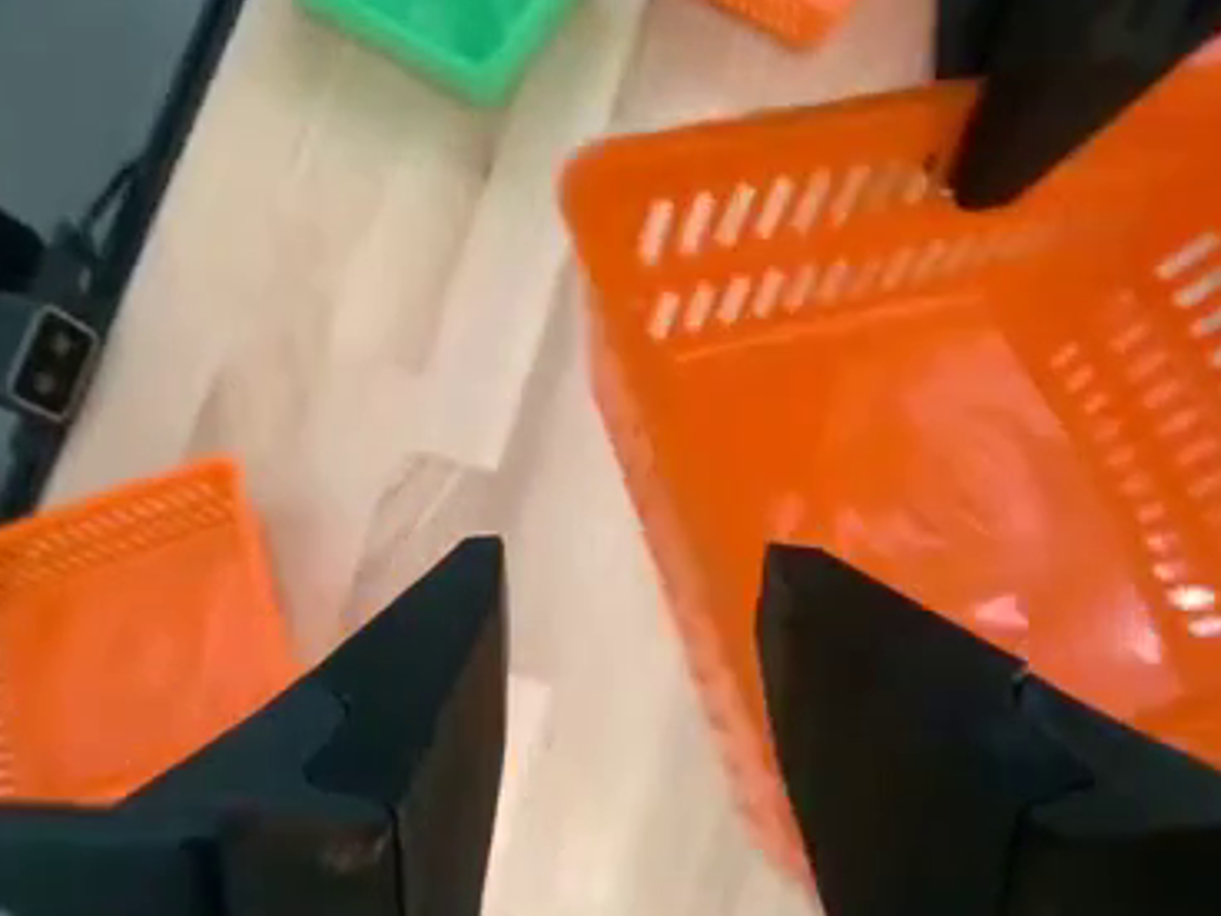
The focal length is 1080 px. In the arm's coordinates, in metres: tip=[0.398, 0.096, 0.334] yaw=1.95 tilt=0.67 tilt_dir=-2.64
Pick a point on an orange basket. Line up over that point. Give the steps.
Orange basket: pixel (81, 638)
Spot straight below the gripper: (649, 693)
Gap right in the image ≈ -0.242 m
Gap up in the image ≈ 0.023 m
Image right, in the arm's axes = (cos(yaw), sin(yaw)) = (cos(1.95), sin(1.95)) = (-0.370, 0.929)
Image up, in the arm's axes = (-sin(yaw), cos(yaw)) = (-0.929, -0.370)
Move = gap right · image right + gap up · image up = -0.242 · (-0.370, 0.929) + 0.023 · (-0.929, -0.370) = (0.068, -0.233) m
Target = tip + move = (0.398, 0.096) + (0.068, -0.233) = (0.466, -0.137) m
Length of the move = √(0.068² + (-0.233)²) = 0.243 m
Lined up before the move (within 0.02 m)? 0.243 ≥ 0.02, so no
